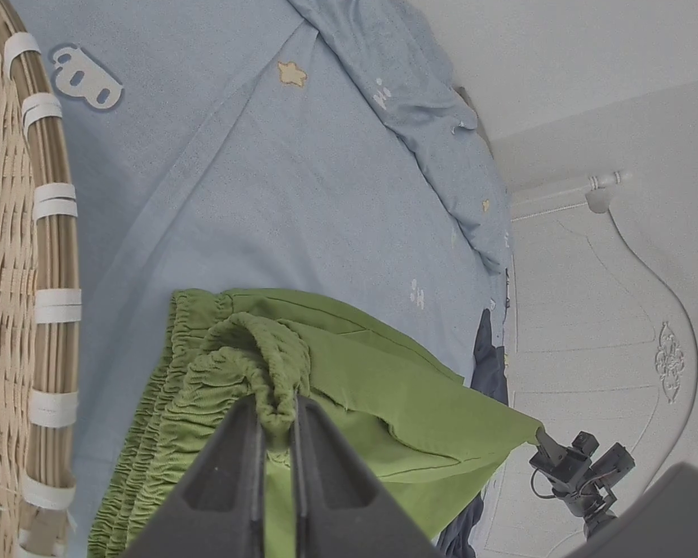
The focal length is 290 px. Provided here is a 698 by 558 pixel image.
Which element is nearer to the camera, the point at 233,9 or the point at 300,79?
the point at 233,9

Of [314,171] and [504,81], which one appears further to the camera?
[504,81]

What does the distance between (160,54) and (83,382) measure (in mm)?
206

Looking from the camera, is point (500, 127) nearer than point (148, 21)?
No

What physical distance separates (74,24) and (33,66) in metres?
0.12

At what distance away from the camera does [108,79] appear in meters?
0.11

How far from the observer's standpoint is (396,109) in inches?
15.27

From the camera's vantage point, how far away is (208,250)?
0.521 ft

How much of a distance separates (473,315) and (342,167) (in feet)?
1.60

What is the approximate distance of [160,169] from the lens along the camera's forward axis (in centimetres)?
13.5

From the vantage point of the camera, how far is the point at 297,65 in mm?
250

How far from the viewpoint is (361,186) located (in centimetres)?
31.3

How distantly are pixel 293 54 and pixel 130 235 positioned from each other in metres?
0.25

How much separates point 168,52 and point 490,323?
32.98 inches

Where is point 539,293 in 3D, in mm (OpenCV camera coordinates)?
(687, 65, 1001)

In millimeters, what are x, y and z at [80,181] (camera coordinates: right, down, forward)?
(-129, -46, 98)

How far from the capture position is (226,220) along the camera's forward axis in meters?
0.17

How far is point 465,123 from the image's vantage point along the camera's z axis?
56.9 centimetres

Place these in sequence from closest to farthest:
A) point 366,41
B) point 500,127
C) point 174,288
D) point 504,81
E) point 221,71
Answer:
point 174,288, point 221,71, point 366,41, point 504,81, point 500,127

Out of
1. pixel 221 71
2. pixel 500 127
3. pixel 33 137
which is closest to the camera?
pixel 33 137

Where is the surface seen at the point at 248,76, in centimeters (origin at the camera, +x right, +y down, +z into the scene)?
(-7.5, -16.5, 19.3)

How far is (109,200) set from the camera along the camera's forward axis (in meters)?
0.11
